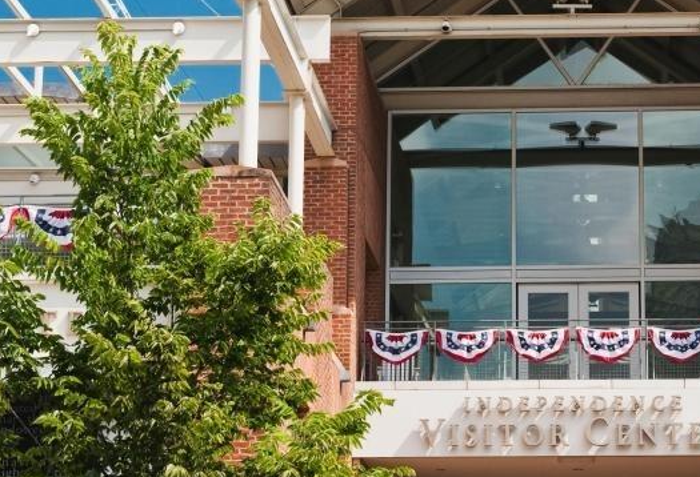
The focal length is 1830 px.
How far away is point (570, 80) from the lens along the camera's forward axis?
2601 cm

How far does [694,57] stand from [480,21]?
3835 millimetres

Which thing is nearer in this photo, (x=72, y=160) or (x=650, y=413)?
(x=72, y=160)

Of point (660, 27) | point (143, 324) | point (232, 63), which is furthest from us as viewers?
point (660, 27)

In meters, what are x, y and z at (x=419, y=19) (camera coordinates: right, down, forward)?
(0.89, -2.84, 23.58)

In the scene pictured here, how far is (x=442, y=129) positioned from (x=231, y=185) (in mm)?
8188

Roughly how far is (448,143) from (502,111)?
0.90 m

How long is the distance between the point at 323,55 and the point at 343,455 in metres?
8.33

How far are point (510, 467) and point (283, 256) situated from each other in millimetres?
10346

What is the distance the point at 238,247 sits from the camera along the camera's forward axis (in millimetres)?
14279

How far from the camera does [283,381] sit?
14.6 m

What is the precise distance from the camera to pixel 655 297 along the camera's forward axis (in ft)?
84.0

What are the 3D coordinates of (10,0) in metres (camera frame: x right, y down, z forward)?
(-4.13, -2.91, 22.60)

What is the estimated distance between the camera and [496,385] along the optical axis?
2271 cm

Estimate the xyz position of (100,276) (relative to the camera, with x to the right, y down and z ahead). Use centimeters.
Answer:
(-189, 29, 1417)

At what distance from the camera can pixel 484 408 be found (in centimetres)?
2255

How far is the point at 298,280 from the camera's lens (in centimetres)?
1432

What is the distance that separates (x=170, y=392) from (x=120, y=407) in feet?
1.23

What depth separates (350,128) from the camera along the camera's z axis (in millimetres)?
23506

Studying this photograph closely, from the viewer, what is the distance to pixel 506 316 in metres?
25.7

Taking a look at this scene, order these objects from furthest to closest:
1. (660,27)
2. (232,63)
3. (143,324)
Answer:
(660,27), (232,63), (143,324)

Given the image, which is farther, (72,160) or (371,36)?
(371,36)

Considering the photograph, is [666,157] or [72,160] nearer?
[72,160]
